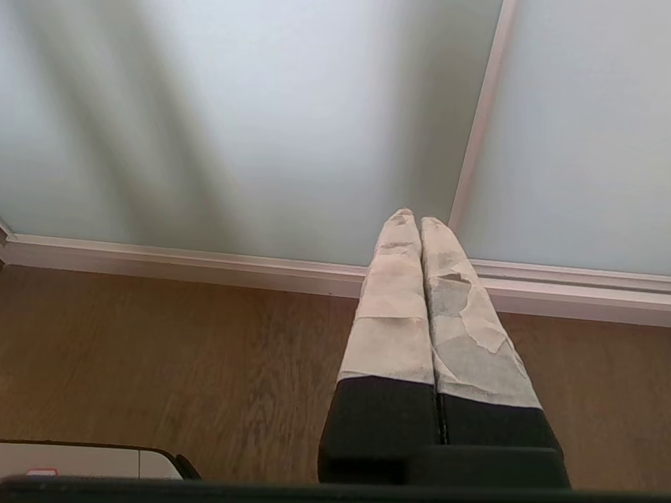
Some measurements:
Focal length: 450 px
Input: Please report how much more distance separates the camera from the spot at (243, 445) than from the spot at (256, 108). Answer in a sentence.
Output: The range offset of the spot at (243, 445) beyond the spot at (256, 108) is 147 mm.
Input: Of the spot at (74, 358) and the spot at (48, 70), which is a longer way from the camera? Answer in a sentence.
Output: Between the spot at (74, 358) and the spot at (48, 70), the object deeper in the scene is the spot at (74, 358).
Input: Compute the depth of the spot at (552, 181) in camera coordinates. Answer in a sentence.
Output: The spot at (552, 181) sits 598 mm from the camera.
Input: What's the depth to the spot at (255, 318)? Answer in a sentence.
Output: The spot at (255, 318) has a depth from the camera of 845 mm.
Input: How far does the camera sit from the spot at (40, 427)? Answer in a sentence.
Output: Relative to the camera, the spot at (40, 427) sits at a depth of 744 mm.
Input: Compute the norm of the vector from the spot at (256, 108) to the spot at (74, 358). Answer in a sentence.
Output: The real-world distance between the spot at (256, 108) and the spot at (74, 358) is approximately 562 mm.
